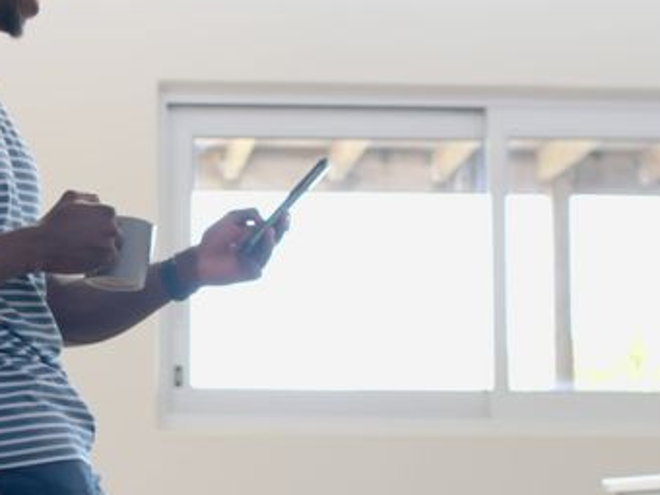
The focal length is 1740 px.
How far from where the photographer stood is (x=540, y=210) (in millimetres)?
4464

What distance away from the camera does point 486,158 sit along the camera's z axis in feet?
14.6

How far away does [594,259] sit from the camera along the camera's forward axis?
14.7 feet

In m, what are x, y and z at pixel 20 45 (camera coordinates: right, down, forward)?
(-0.75, -0.50, 4.23)

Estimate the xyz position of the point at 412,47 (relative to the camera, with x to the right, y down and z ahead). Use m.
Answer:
(0.19, -0.48, 4.35)

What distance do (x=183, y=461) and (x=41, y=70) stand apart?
101 cm

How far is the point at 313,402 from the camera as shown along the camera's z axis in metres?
4.33

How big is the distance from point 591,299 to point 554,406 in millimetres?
284

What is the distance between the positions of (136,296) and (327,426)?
7.53 feet

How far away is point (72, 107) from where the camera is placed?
4212mm

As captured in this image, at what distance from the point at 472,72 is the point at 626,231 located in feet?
1.84

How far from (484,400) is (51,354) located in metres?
2.82

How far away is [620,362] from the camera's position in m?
4.44

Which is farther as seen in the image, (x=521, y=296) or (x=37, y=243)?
(x=521, y=296)

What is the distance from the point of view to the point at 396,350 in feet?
14.4

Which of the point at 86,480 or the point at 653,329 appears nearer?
the point at 86,480

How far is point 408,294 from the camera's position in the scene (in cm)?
441

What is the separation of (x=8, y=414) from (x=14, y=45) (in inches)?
110

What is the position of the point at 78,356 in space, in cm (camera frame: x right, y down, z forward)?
(-60, 26, 412)

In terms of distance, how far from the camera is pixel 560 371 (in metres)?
4.41
